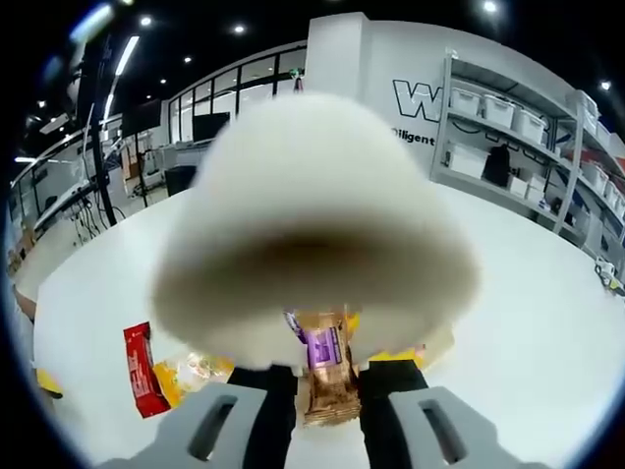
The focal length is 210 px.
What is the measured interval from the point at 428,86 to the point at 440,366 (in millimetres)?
2573

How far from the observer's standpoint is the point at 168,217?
0.385 metres

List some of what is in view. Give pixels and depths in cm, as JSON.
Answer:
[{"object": "snack bar", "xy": [326, 376], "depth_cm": 6.6}]

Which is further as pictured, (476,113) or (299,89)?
(299,89)

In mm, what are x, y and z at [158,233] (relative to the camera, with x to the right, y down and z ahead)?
(-303, -6, 325)

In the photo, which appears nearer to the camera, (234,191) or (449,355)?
(234,191)

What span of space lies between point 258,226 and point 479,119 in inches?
76.66

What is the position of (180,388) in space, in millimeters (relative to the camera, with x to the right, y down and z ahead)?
(-101, 112, 98)

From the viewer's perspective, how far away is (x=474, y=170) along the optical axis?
1395 millimetres

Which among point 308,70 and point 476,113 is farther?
point 308,70

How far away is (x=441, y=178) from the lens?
1687 millimetres

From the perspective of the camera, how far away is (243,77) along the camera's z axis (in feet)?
9.745

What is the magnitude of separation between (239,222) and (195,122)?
9.406 feet

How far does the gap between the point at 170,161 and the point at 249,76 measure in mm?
2180

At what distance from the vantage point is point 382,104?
1944 millimetres

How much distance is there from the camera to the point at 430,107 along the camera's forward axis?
5.565 feet

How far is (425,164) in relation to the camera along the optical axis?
2021 mm

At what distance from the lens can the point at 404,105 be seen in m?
1.841
